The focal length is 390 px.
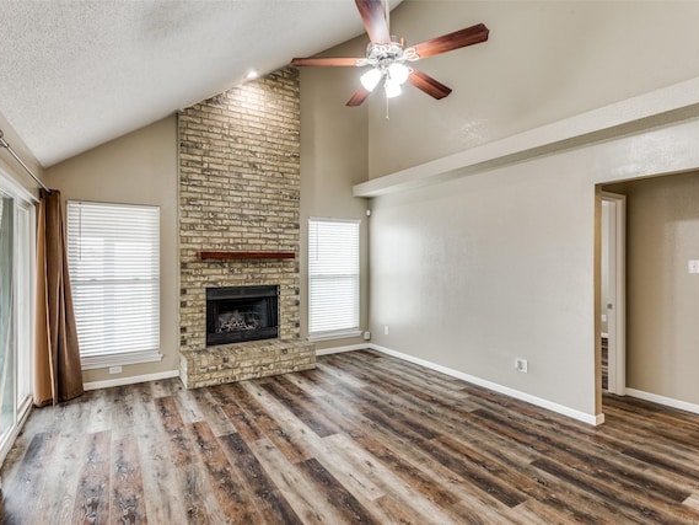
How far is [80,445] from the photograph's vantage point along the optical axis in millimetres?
3137

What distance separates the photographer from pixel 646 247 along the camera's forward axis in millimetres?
4136

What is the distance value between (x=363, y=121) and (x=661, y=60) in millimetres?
4015

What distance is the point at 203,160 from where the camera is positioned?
5.01 metres

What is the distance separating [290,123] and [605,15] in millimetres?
3800

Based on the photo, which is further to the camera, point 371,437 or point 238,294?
point 238,294

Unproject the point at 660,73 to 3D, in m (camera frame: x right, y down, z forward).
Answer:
(2.43, -1.48, 3.15)

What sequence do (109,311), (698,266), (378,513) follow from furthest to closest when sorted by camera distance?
(109,311) > (698,266) > (378,513)

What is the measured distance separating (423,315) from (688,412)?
2833 mm

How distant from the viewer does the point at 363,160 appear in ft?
21.0

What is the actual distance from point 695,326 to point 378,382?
318cm

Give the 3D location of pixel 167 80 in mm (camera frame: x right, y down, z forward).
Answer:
(-1569, -1569, 3370)

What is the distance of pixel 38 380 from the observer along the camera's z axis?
3.88 m

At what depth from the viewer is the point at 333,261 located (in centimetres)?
620

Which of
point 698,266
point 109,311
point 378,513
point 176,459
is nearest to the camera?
point 378,513

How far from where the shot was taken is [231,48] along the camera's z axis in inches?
133

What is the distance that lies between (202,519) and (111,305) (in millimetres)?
3146

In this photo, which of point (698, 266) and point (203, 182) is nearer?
point (698, 266)

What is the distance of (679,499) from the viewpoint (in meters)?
2.48

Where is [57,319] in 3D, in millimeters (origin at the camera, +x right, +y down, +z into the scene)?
(-2953, 570, 3920)

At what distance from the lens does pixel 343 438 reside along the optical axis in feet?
10.8

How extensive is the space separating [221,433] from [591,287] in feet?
11.5
